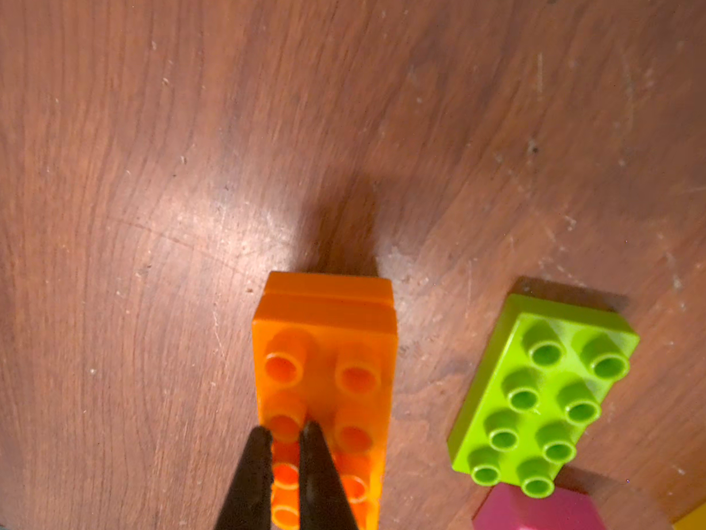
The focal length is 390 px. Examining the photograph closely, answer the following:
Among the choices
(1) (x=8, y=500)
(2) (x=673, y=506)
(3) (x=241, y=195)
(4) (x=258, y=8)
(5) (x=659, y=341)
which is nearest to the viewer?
(4) (x=258, y=8)

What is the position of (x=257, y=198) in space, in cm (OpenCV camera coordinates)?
(-2.9, -1.9, 11.1)

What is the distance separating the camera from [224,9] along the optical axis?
8.8cm

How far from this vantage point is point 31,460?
0.579ft

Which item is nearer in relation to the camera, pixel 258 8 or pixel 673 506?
pixel 258 8

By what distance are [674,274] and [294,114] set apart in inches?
4.34

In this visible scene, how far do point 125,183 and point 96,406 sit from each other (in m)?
0.101

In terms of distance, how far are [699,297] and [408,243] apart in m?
0.079

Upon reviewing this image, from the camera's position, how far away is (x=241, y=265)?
0.122m

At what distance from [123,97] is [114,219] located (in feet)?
0.124

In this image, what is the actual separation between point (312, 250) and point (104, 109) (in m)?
0.073

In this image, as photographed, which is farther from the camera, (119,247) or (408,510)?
(408,510)

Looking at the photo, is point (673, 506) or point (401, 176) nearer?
point (401, 176)

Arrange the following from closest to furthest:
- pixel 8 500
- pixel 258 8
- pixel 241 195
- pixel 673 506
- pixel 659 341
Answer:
pixel 258 8 → pixel 241 195 → pixel 659 341 → pixel 673 506 → pixel 8 500

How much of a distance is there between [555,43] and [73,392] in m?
0.202

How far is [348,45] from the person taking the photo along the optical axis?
0.093 metres

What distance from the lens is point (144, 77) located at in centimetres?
9.6

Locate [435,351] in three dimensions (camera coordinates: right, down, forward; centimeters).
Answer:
(2.5, 2.6, 13.5)

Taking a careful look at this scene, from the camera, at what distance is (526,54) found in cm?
9.4

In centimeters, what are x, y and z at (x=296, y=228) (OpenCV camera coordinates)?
(-1.8, -1.1, 11.6)

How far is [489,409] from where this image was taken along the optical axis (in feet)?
0.434

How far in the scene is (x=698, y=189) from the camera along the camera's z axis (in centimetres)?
11.0

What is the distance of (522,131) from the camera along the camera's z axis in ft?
0.337
